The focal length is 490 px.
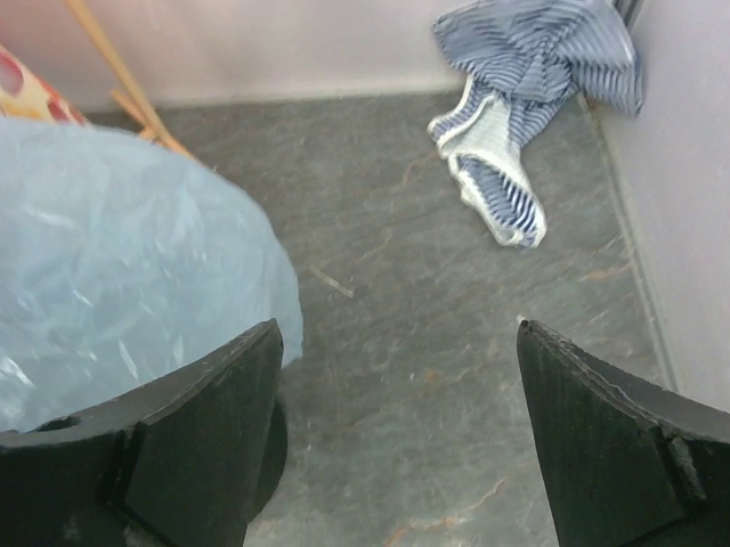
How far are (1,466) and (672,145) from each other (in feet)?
2.19

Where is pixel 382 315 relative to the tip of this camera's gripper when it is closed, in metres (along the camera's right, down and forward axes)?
(0.012, 0.032, 0.436)

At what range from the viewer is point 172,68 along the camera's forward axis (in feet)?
2.44

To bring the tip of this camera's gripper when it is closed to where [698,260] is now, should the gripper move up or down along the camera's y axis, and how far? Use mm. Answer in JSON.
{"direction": "up", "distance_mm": 32}

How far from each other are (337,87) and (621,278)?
1.608 feet

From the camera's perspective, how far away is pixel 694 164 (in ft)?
1.69

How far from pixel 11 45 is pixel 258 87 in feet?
1.10

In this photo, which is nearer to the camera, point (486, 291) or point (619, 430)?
point (619, 430)

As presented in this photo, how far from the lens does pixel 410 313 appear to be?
58.2 cm

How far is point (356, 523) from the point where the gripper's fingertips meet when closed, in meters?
0.41

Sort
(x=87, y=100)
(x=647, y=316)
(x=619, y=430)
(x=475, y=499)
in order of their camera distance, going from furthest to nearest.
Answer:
1. (x=87, y=100)
2. (x=647, y=316)
3. (x=475, y=499)
4. (x=619, y=430)

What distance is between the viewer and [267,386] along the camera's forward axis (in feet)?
0.44

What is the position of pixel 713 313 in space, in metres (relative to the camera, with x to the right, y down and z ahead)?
(0.369, 0.043, 0.491)

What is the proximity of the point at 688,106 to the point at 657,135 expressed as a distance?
7.0 cm

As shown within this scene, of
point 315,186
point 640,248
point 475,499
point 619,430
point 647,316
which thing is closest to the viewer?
point 619,430

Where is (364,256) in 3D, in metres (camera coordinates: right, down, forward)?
(0.001, -0.021, 0.622)

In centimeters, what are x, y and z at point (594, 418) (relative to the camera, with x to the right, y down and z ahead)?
(4.2, 2.7, 8.7)

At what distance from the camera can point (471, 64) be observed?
2.252 feet

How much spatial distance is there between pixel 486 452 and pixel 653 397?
1.507 feet

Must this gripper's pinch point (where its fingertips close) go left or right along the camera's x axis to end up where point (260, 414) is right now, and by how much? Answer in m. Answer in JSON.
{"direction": "left", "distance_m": 0.037}

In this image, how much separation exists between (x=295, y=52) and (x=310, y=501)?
1.940 ft

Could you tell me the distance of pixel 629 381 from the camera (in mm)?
91

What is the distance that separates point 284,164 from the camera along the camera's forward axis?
0.70 m

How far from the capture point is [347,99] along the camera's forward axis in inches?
29.34

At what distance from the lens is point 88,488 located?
0.201 feet

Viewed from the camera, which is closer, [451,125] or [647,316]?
[647,316]
